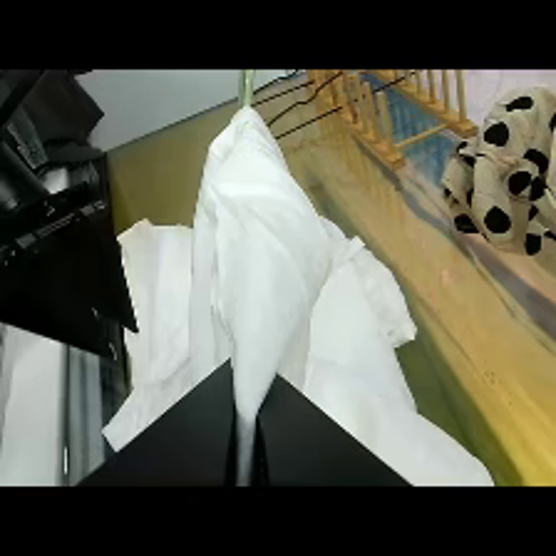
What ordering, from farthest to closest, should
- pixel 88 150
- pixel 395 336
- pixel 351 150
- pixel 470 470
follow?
pixel 88 150
pixel 351 150
pixel 395 336
pixel 470 470

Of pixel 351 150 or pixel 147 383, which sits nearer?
pixel 147 383

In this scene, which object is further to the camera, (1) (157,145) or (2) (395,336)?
(1) (157,145)

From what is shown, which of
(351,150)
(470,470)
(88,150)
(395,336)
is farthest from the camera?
(88,150)

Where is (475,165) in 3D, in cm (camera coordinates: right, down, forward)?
(24.3, -14.7, 59.4)

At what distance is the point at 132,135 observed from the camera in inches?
44.52

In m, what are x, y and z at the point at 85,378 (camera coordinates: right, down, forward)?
(-0.176, 0.082, 0.647)

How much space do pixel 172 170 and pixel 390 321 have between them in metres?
0.541

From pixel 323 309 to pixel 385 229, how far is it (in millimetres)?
179

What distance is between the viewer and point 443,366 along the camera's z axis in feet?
1.666

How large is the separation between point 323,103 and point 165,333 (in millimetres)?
537

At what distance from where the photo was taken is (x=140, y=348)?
0.630 metres

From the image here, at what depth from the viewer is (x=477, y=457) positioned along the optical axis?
43.6cm

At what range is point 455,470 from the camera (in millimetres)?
384

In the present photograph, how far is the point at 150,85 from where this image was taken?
3.711 feet

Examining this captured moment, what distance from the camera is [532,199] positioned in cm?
56.4

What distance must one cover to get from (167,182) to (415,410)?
1.970 ft

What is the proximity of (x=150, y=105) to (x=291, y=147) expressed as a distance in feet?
1.324

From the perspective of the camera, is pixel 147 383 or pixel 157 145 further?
pixel 157 145

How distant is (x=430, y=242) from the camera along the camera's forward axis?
63.1 centimetres

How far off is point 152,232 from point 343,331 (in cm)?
33.0

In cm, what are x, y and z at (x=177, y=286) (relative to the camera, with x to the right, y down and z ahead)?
(-7.3, -2.2, 65.1)

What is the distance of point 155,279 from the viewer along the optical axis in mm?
685
